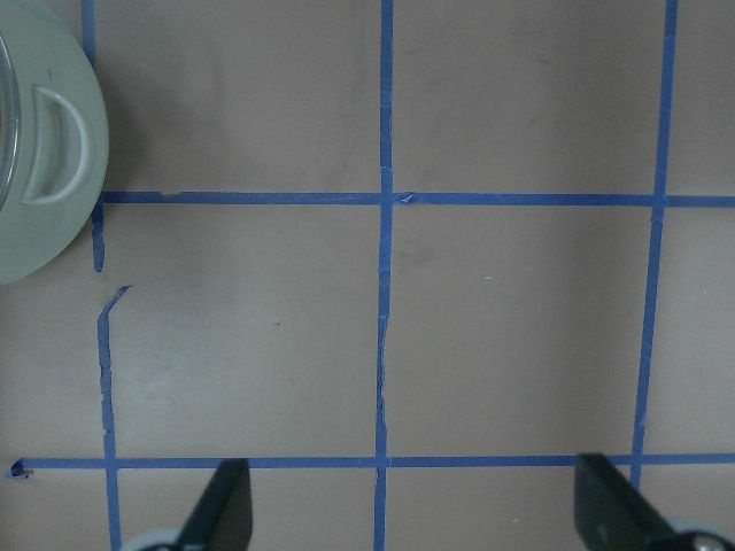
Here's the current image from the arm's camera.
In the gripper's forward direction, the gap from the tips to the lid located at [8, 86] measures 16 cm.
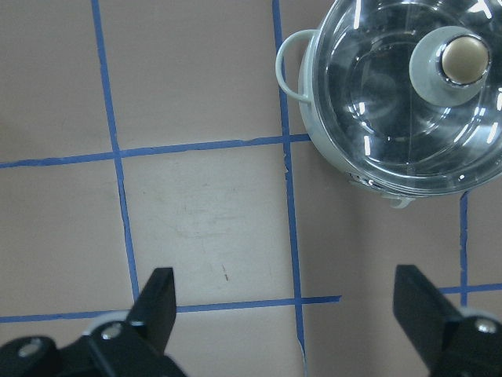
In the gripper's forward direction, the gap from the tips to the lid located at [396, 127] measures 32 cm.
